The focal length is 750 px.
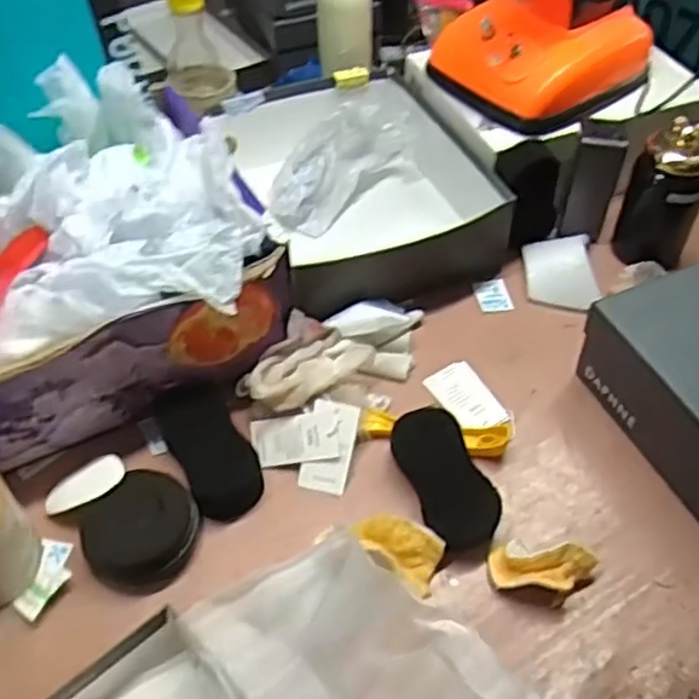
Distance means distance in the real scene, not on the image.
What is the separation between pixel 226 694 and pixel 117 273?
326 millimetres

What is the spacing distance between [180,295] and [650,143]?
1.611ft

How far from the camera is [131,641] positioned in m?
0.496

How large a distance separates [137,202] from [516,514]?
0.435 m

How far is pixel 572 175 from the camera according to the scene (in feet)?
2.638

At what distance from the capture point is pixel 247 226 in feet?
2.081

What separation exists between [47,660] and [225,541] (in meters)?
0.159

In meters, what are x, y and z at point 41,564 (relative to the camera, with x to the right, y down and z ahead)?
(-0.252, 0.176, 0.613)

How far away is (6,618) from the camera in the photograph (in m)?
0.583

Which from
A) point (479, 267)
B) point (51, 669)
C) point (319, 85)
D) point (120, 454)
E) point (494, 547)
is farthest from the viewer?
point (319, 85)

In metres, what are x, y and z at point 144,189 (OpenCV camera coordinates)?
(-0.188, -0.146, 0.694)

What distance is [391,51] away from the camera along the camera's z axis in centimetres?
104.4

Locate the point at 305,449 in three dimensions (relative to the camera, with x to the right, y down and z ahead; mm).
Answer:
(-39, 89, 665)

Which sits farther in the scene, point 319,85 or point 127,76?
point 319,85

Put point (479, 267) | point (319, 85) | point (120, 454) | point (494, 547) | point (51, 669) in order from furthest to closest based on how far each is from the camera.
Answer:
point (319, 85) > point (479, 267) > point (120, 454) > point (494, 547) > point (51, 669)

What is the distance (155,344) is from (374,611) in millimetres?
305

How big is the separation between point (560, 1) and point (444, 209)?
0.246 meters

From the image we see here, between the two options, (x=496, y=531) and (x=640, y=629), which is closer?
(x=640, y=629)

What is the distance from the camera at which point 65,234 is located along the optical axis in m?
0.674

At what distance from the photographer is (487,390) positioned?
718 mm

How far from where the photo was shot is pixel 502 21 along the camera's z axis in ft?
2.659

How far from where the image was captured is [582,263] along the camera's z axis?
0.776 m

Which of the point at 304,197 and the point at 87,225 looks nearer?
the point at 87,225
